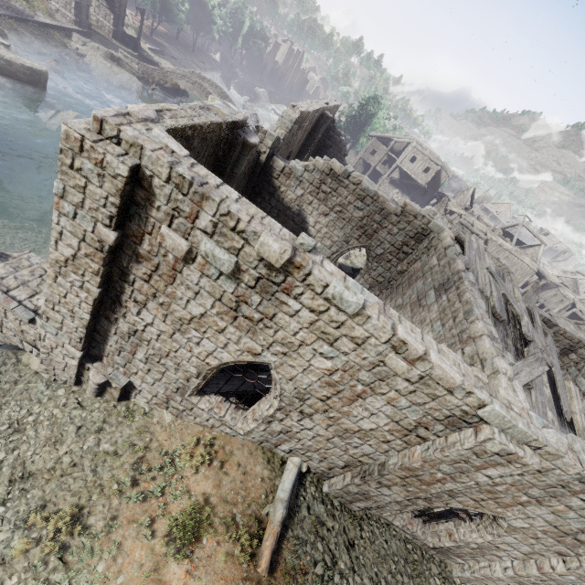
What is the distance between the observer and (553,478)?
6379 mm

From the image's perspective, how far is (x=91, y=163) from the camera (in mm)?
5062

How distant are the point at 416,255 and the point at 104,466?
561 inches

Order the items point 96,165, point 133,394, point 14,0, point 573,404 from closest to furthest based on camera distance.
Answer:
point 96,165 < point 133,394 < point 573,404 < point 14,0

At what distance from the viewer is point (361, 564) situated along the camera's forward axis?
825 centimetres

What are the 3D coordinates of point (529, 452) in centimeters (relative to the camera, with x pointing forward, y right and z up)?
(599, 486, -327)

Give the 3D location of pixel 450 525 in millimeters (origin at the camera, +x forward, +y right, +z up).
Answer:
(9375, 5054, -7456)

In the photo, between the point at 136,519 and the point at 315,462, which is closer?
the point at 136,519

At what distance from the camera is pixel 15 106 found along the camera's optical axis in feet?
71.2

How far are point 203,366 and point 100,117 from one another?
5.63 metres

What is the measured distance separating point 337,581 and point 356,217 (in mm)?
13154

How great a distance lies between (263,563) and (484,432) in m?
5.66

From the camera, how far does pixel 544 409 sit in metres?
9.60

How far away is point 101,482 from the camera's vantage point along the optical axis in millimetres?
7727

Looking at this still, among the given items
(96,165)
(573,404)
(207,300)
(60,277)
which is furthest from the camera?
(573,404)

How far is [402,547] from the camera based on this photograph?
31.0ft

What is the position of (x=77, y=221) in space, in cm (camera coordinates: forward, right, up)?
(585, -430, 142)

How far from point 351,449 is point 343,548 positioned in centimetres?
296

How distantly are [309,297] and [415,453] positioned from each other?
4859 mm

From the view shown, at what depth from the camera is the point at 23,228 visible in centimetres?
1503

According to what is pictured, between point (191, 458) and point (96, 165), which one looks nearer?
point (96, 165)

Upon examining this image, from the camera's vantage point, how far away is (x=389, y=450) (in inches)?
298

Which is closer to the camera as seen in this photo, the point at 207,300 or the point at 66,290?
the point at 207,300
